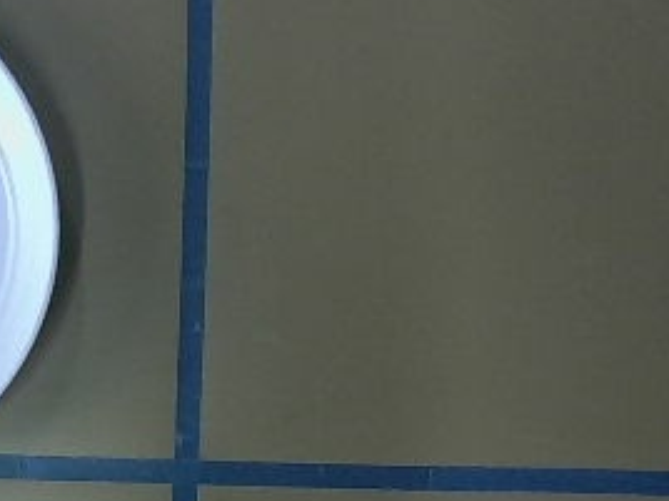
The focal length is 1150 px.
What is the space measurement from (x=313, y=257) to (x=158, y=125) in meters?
0.081

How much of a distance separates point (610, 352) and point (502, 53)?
0.418 ft

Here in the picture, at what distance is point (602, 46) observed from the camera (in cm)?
48.8

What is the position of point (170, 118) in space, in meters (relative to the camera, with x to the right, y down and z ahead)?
(-0.065, -0.052, 0.459)

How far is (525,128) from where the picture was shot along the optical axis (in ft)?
1.579

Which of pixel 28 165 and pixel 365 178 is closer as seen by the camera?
pixel 28 165

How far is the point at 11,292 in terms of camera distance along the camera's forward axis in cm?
43.4

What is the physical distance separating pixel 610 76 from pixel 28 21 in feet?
0.761

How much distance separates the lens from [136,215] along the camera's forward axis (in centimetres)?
45.4

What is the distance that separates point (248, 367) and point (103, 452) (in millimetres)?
67

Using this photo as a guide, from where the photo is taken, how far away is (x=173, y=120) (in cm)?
45.9

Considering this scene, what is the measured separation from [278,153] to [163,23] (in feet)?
0.223

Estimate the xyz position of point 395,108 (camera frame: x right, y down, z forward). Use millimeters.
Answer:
(23, -56, 474)

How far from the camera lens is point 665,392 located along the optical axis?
1.585 ft

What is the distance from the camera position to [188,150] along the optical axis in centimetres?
45.9

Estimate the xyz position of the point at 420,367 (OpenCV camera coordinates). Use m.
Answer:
(0.034, 0.047, 0.468)

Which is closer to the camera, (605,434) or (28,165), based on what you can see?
(28,165)

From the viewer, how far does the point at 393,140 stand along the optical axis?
473 millimetres

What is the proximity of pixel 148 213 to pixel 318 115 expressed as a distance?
78 millimetres

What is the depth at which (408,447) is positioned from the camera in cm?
46.5
